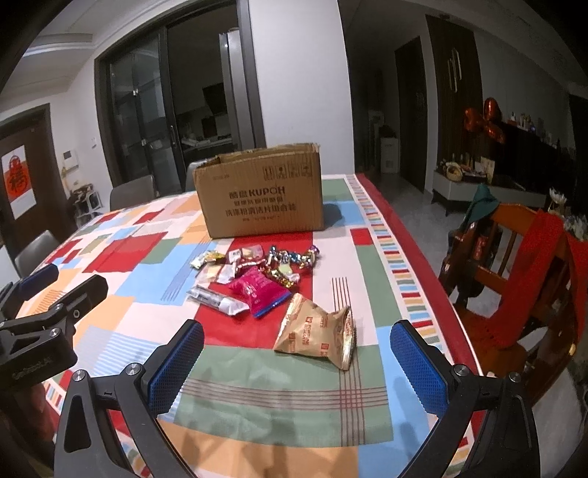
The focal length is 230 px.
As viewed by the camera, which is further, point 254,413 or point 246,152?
point 246,152

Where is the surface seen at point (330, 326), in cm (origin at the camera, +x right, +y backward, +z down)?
(3.1, -20.1, 6.8)

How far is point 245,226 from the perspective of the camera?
1.395ft

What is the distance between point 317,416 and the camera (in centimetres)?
16.0

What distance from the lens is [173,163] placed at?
1595 mm

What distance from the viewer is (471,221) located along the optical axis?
16.19 inches

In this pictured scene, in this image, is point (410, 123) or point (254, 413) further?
point (410, 123)

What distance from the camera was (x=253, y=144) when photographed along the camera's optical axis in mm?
1488

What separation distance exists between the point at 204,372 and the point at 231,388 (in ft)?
0.12

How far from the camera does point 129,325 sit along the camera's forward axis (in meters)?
0.26

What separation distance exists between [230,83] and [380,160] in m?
2.64

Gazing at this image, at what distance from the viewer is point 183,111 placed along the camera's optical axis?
2.99m

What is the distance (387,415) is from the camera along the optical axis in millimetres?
149

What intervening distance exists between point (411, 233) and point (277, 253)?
5.632 feet

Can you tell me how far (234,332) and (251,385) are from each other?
73 mm

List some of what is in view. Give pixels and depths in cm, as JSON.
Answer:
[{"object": "open cardboard box", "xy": [262, 193], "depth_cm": 38.5}, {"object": "pink packet", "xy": [260, 291], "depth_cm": 27.6}, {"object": "silver-black bar", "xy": [217, 300], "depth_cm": 27.6}, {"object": "patchwork cloth", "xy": [279, 405], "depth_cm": 17.2}, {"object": "gold biscuit bag", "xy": [318, 333], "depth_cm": 20.0}]

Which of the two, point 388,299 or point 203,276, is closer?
point 388,299

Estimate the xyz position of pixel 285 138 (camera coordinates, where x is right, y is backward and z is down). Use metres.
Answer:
(-0.082, -1.381, -0.772)
